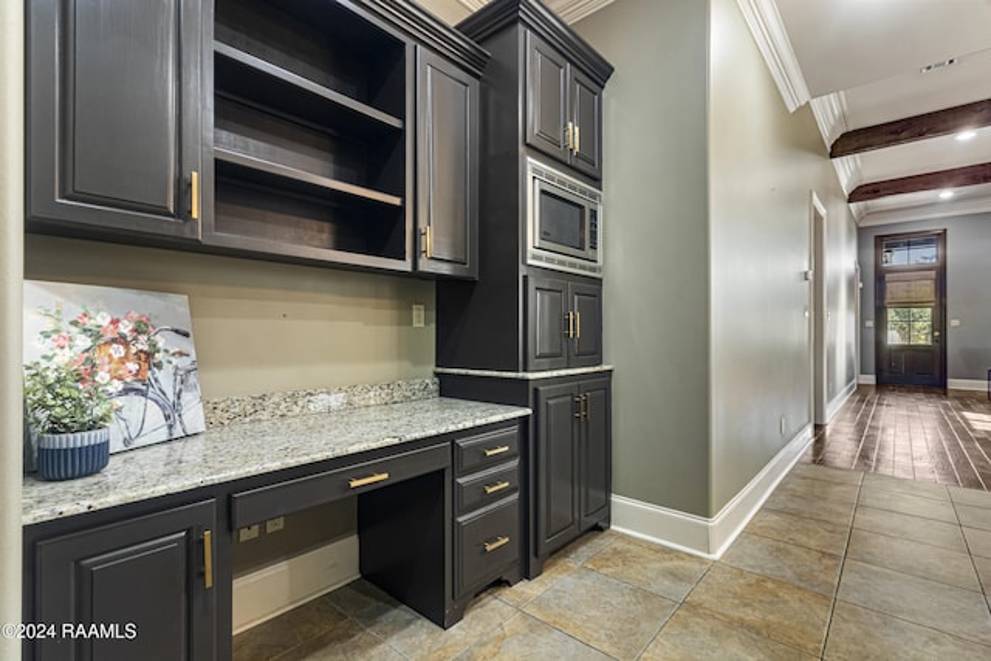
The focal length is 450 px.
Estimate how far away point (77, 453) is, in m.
1.073
